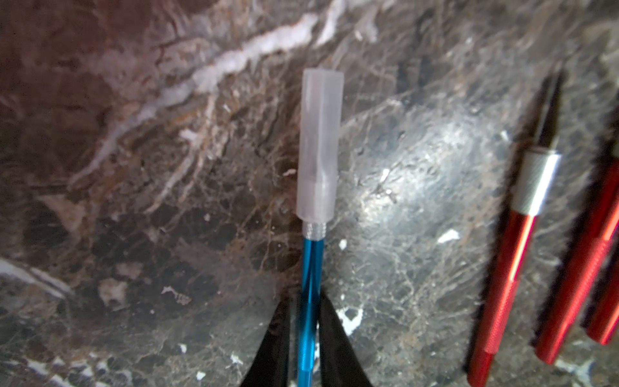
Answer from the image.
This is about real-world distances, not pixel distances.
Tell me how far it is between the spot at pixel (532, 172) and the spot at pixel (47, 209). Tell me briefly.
Close to 0.168 m.
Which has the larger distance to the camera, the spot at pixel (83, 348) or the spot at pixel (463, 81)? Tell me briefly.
I'd go with the spot at pixel (83, 348).
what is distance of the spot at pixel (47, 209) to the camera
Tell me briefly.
I'd estimate 0.078 m.
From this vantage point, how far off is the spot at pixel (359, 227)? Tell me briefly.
The depth is 0.083 m.
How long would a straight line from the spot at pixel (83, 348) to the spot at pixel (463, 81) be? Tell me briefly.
Close to 0.190 m.
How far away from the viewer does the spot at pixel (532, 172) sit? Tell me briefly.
About 0.071 m from the camera.
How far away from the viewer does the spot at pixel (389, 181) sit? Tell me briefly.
Estimated at 0.077 m.
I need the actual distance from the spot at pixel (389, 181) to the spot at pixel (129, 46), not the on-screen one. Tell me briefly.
I get 0.089 m.
